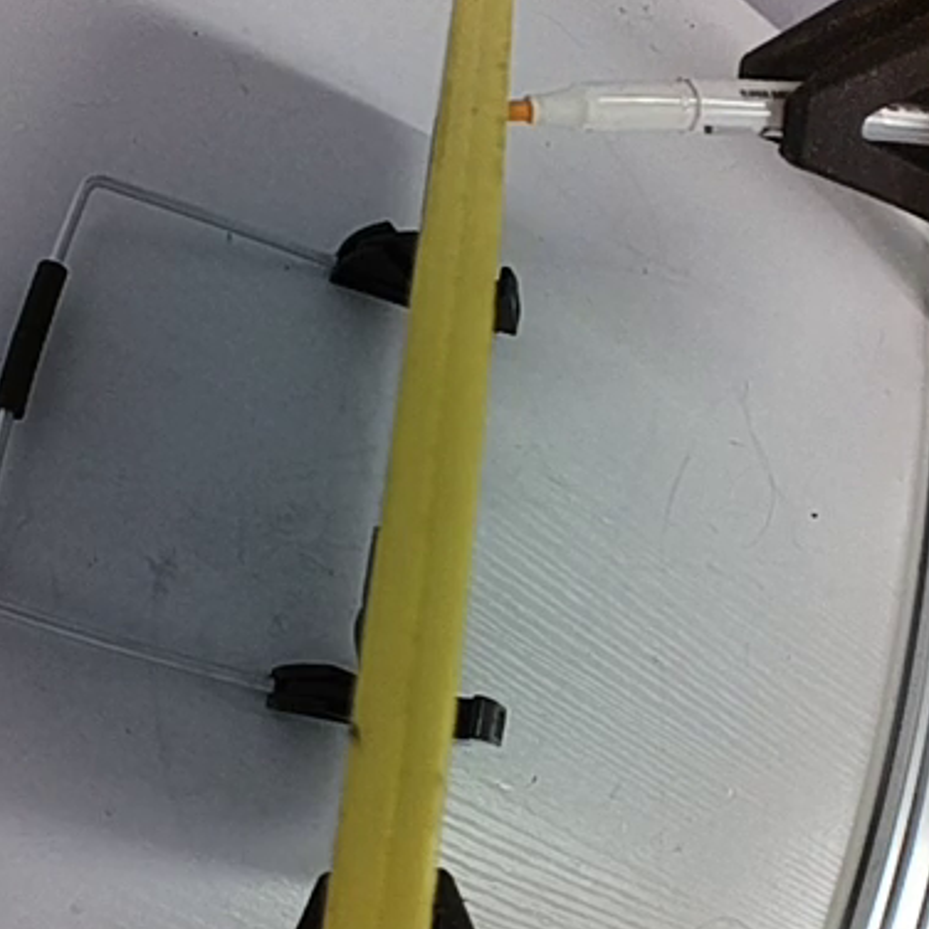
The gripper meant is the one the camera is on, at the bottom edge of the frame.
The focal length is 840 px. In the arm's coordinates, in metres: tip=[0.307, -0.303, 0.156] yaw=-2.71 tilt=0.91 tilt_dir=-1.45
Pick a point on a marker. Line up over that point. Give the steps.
Marker: at (685, 105)
Going straight down, the gripper lands at: (201, 844)
Error right in the picture ≈ 0.038 m
Error up in the picture ≈ 0.114 m
Picture right, in the arm's axes = (cos(yaw), sin(yaw)) = (cos(-2.71), sin(-2.71)) = (-0.908, -0.418)
Picture up, in the arm's axes = (-sin(yaw), cos(yaw)) = (0.418, -0.908)
Move = error right × picture right + error up × picture up = 0.038 × (-0.908, -0.418) + 0.114 × (0.418, -0.908) = (0.013, -0.119) m
Target = tip + move = (0.307, -0.303) + (0.013, -0.119) = (0.320, -0.422) m
Length of the move = √(0.013² + (-0.119)²) = 0.120 m
Lined up before the move (within 0.02 m)? 0.120 ≥ 0.02, so no
